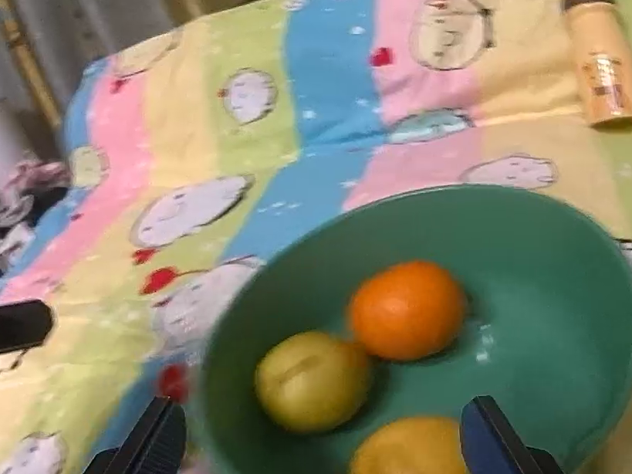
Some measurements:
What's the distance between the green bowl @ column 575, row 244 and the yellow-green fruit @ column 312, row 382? ~14.8 cm
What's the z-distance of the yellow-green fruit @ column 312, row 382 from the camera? ~23.3 cm
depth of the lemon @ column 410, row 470 ~17.4 cm
